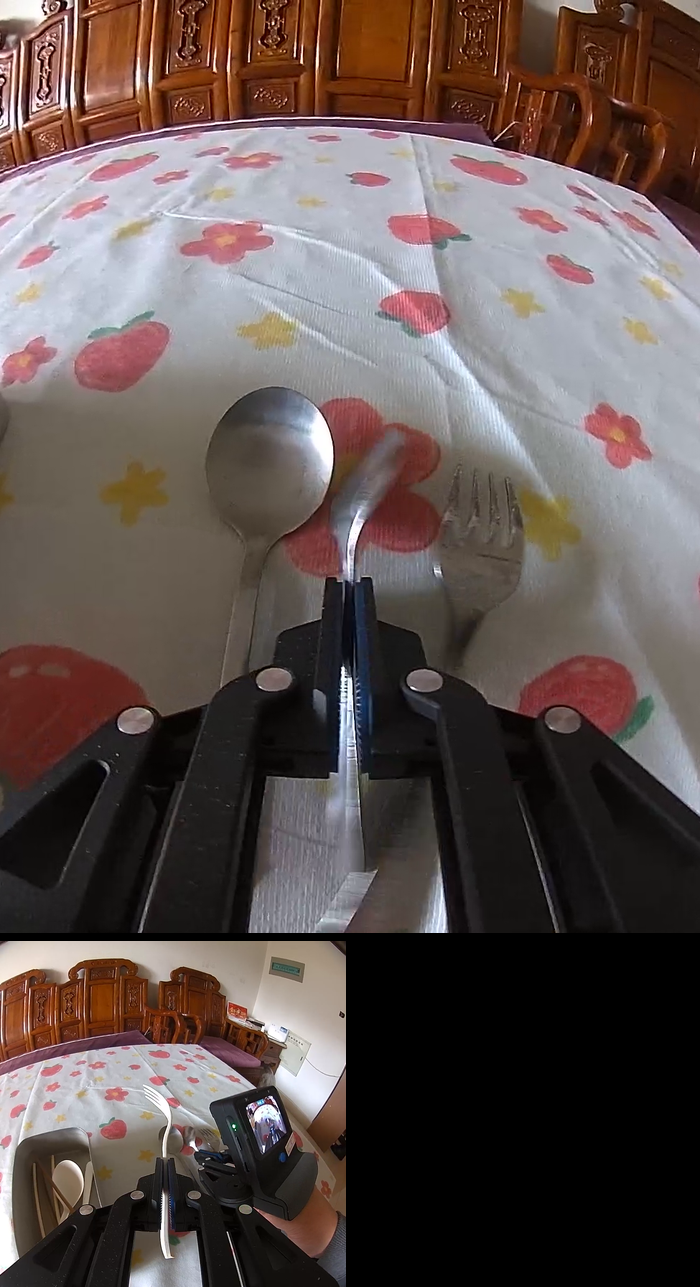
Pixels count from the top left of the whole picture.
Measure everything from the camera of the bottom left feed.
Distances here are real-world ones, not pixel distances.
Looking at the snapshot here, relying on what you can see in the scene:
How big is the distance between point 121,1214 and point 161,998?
1.41 metres

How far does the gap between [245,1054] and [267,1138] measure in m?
1.18

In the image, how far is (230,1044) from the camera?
1.28 meters

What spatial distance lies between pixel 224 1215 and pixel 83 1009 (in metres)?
1.29

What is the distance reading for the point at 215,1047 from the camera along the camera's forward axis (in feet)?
3.47

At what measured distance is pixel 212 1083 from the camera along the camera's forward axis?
464 millimetres

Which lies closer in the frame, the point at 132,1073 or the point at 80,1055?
the point at 132,1073

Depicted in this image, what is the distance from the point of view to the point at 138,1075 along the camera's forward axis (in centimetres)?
42.7

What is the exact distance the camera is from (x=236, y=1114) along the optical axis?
0.392ft

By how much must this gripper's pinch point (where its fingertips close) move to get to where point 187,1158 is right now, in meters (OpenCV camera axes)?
(0.030, 0.031, 0.133)

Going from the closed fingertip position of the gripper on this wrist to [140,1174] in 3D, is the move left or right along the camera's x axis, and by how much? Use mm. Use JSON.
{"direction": "left", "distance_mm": 41}

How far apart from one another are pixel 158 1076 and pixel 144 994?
100.3 cm

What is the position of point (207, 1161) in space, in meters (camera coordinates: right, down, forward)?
(0.047, 0.063, 0.208)

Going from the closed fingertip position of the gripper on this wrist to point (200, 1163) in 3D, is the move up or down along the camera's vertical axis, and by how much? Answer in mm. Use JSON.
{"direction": "down", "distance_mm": 31}

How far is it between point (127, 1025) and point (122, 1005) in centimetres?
17.0

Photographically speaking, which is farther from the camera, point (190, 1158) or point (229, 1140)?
point (190, 1158)

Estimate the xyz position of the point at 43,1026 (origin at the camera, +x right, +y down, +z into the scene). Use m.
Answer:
(-0.899, -0.637, 0.753)

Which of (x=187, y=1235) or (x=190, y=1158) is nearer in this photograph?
(x=187, y=1235)

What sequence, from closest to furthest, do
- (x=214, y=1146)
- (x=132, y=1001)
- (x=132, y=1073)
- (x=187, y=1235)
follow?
(x=187, y=1235), (x=214, y=1146), (x=132, y=1073), (x=132, y=1001)

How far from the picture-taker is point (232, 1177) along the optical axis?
0.506ft

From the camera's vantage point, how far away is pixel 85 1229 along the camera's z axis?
46 millimetres

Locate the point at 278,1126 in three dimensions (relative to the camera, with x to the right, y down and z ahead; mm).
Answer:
(104, 11, 136)

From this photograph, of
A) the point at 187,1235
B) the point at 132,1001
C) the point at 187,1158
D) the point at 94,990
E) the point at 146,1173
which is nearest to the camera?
the point at 187,1235

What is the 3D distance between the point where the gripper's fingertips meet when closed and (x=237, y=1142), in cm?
6.2

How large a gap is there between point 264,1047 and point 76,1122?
134.9cm

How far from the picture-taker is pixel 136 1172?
22.7 cm

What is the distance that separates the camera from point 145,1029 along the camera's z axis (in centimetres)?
109.3
